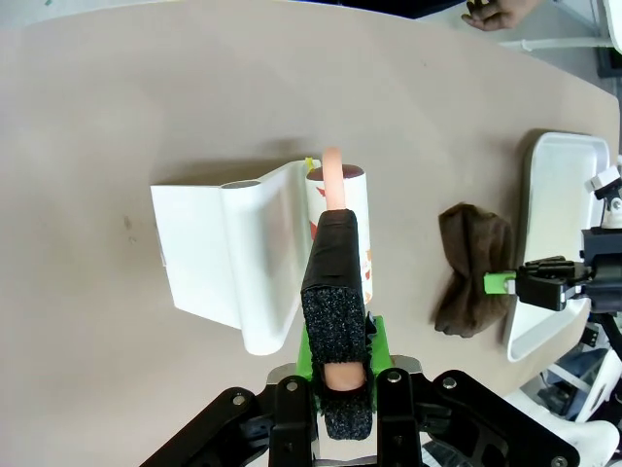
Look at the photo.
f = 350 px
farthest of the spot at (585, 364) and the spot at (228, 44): the spot at (585, 364)
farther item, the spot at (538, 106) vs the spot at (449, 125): the spot at (538, 106)
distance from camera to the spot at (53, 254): 22.2 centimeters
